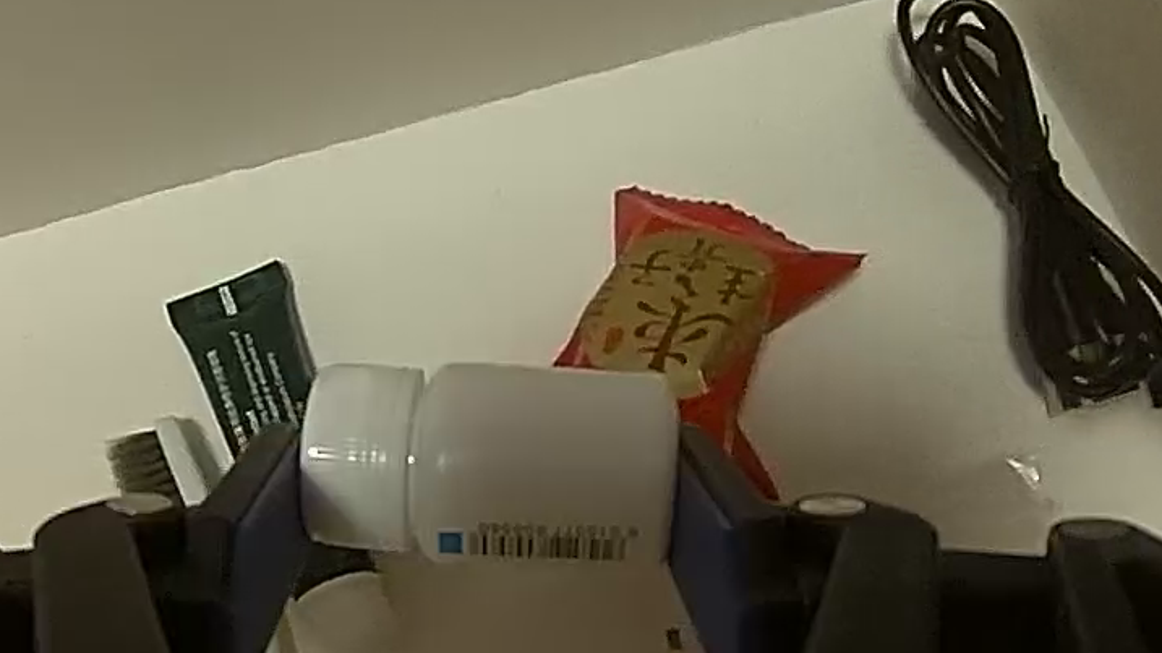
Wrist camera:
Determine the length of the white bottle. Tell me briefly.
Roughly 45 mm.
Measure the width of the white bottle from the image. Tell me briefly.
About 24 mm across.
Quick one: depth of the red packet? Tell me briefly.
That's 210 mm.
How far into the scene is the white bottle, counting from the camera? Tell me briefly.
Roughly 141 mm from the viewpoint.
